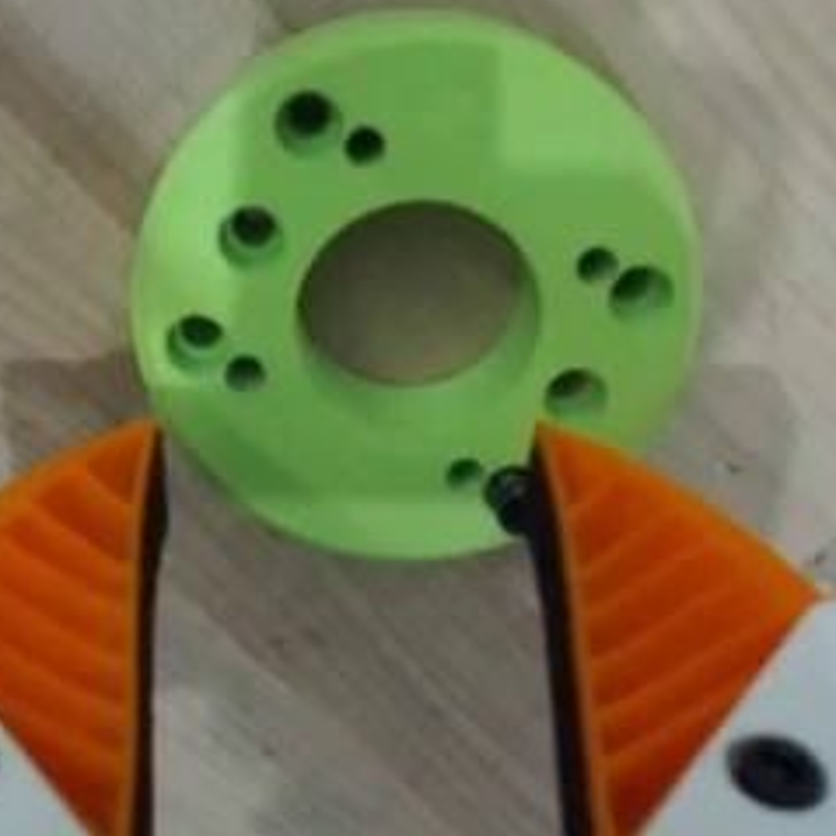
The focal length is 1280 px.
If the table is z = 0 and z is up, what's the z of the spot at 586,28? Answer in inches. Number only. 0
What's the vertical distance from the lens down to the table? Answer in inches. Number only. 8
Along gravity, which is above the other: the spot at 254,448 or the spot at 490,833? spot at 254,448
